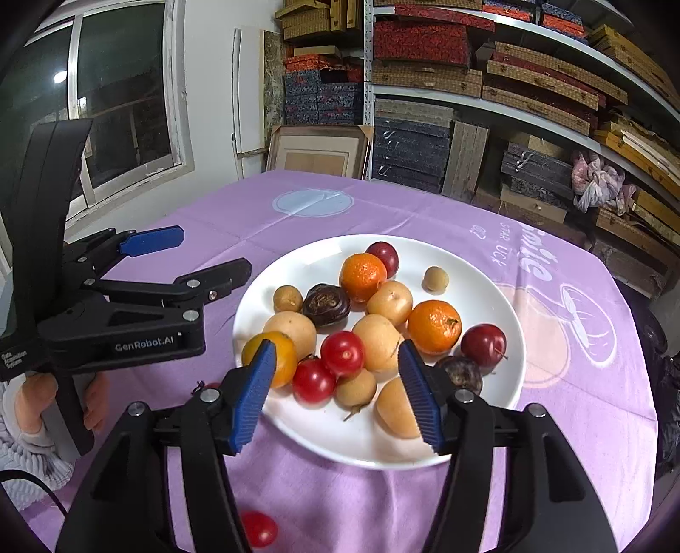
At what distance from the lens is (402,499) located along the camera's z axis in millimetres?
123

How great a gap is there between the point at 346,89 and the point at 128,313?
1.52 m

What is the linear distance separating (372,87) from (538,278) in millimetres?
1213

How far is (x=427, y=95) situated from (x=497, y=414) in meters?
1.29

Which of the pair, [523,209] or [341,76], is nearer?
[523,209]

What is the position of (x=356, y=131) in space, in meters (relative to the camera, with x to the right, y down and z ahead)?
(0.105, -0.745, 1.154)

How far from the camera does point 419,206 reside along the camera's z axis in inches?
19.61

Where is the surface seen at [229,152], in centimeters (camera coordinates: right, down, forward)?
(-62.3, -74.8, 130.2)

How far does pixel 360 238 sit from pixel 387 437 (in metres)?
0.23

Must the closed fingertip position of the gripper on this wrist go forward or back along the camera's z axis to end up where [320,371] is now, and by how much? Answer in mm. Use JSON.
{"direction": "forward", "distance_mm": 39}

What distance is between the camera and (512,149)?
2.815ft

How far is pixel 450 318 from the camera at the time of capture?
0.629 feet

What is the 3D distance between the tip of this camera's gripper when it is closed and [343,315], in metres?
0.10

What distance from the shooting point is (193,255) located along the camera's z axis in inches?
13.89

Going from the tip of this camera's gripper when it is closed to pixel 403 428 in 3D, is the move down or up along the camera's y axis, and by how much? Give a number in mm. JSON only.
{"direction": "down", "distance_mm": 58}

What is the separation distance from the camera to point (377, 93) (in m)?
1.05

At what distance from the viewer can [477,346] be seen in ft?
0.59

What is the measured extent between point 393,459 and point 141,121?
1.59m

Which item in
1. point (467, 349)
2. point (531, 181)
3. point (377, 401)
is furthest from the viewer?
point (531, 181)

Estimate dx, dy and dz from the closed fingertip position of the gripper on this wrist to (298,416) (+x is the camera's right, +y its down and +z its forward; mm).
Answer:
(-27, 58, 33)

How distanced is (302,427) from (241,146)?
1591 mm

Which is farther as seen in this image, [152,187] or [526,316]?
[152,187]

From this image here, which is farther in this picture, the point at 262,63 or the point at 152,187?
the point at 262,63

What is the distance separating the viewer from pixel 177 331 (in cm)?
8.9

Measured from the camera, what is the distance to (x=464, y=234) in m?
0.40

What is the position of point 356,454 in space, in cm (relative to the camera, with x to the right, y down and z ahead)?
(1.2, 10.3, 12.9)

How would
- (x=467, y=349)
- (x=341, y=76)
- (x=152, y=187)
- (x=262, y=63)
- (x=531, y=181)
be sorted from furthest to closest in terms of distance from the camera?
(x=341, y=76) → (x=262, y=63) → (x=152, y=187) → (x=531, y=181) → (x=467, y=349)
